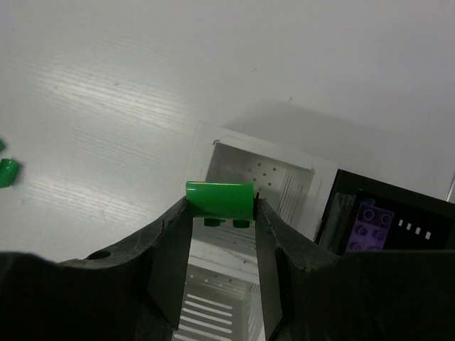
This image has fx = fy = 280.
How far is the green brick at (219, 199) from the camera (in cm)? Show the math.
Actual size ≈ 2.0 cm
Edges: (219, 219), (220, 183)
Size in the image = sqrt((220 - 219)^2 + (219 - 183)^2) = 36 px
Depth = focal length * actual size / size in the image = 280 * 2.0 / 36 = 15.6 cm
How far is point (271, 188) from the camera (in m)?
0.309
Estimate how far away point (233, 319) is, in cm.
27.8
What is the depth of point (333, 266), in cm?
4.0
